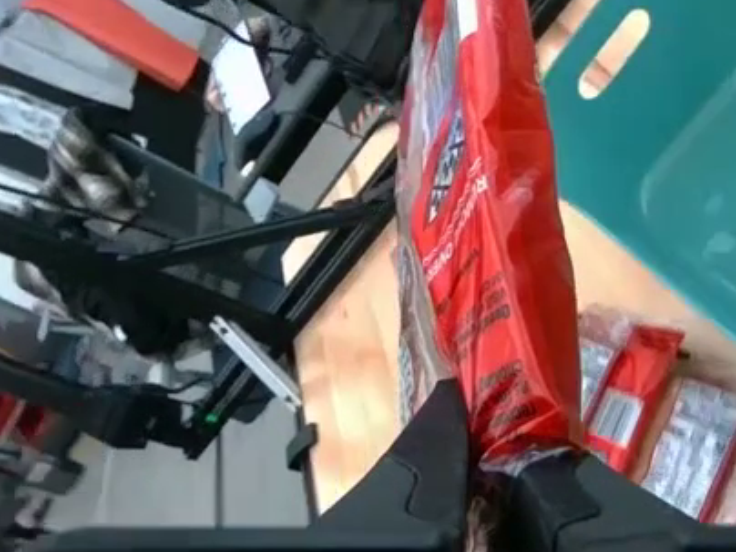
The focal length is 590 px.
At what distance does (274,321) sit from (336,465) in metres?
0.230

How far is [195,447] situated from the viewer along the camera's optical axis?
878 mm

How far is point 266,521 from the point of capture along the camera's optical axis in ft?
7.144

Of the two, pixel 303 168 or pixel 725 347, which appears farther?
pixel 303 168

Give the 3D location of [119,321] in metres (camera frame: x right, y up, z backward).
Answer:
(-0.637, -0.120, -1.564)

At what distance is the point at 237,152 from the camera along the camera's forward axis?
1014mm

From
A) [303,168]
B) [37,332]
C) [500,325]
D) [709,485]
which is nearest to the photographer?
[500,325]

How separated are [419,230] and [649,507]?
0.077 meters

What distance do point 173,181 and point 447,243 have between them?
1.618 metres

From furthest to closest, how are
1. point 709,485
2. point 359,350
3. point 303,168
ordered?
point 303,168 → point 359,350 → point 709,485

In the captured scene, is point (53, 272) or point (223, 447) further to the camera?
point (223, 447)

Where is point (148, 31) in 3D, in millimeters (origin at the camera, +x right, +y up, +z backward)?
(-1656, 1852, -4674)

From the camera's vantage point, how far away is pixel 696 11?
1.187ft

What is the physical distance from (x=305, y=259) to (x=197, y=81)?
14.711 feet

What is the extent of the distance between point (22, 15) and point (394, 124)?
4666 millimetres

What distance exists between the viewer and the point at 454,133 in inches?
4.31

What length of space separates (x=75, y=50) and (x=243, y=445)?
3.421 m

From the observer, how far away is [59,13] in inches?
174.43

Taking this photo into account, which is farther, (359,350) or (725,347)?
(359,350)

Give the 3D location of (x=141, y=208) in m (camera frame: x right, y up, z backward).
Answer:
(-0.584, 0.173, -1.581)

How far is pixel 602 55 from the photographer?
50.6cm

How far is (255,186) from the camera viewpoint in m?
1.004

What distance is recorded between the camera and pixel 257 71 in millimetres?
1053
